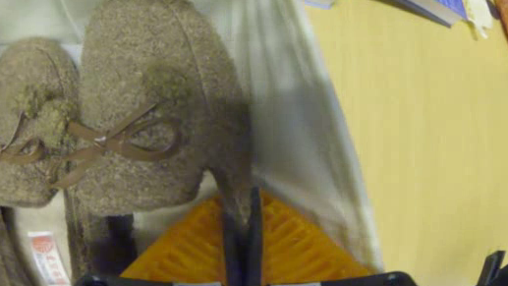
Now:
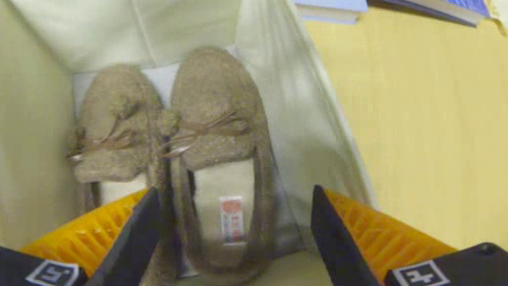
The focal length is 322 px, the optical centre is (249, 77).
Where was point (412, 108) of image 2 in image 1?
[380, 112]
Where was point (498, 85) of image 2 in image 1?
[467, 93]
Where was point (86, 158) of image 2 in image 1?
out of view
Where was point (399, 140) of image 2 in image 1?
[364, 148]
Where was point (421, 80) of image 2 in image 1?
[391, 80]
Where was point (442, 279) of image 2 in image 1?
on the gripper
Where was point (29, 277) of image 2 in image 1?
on the gripper
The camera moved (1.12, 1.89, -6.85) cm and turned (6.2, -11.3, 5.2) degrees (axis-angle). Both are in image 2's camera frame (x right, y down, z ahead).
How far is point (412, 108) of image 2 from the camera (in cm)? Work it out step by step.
In image 1: (380, 112)
Lens distortion: too large to triangulate
Depth ≈ 36.5 cm
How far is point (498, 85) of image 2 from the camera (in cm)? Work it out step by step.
In image 1: (467, 93)
Lens distortion: too large to triangulate
Depth ≈ 40.6 cm
